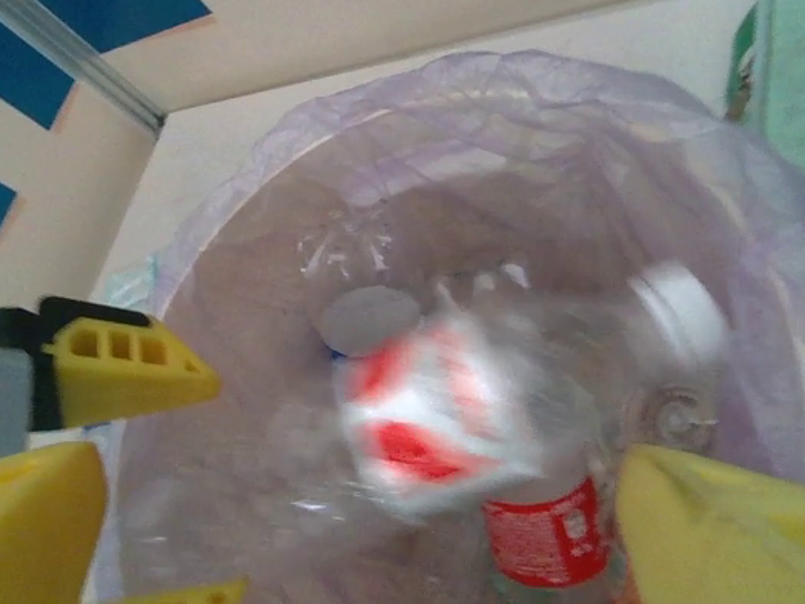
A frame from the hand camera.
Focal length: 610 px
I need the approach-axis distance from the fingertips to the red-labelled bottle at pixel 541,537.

13.2 cm

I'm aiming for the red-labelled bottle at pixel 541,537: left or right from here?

Right

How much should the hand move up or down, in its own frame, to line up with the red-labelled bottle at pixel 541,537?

18.1 cm down

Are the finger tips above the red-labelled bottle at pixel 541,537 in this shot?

Yes

